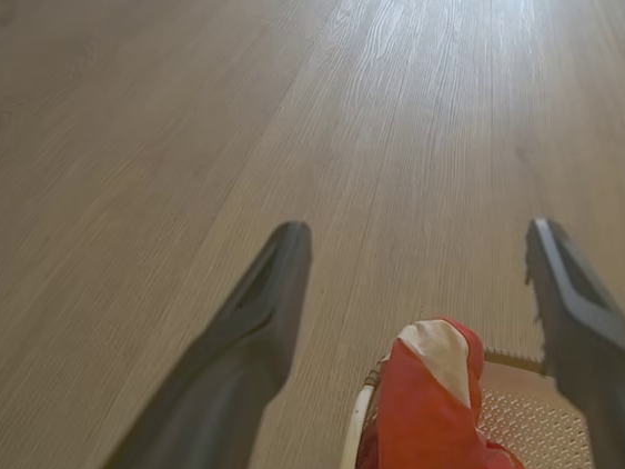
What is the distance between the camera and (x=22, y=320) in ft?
2.001

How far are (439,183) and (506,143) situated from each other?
20.4cm

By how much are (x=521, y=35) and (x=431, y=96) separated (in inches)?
18.33

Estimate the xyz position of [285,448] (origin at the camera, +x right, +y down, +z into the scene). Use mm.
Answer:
(-22, 199, 551)

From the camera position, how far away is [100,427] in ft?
1.806

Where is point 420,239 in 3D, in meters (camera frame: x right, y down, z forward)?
(0.147, 0.008, 0.748)

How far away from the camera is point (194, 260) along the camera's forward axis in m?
0.680

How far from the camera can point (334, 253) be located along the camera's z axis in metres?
0.713

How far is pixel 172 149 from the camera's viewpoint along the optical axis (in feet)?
2.602

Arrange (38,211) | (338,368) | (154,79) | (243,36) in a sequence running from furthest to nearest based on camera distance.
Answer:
(243,36), (154,79), (38,211), (338,368)

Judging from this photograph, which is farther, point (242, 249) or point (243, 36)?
point (243, 36)

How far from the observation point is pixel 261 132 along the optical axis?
0.842 meters

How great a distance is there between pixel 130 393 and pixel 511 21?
1212 mm

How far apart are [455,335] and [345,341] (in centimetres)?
23.6

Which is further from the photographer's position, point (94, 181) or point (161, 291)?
point (94, 181)

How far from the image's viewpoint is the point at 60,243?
67.3cm

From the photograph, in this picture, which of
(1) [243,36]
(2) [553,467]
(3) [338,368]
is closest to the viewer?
(2) [553,467]

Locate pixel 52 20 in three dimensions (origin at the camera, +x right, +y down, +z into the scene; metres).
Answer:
(-0.417, -0.350, 0.946)

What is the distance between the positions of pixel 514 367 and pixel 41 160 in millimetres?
615

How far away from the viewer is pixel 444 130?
924 millimetres

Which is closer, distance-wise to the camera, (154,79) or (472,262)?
(472,262)

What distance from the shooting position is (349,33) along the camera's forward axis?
3.569 feet

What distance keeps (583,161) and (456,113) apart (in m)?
0.258
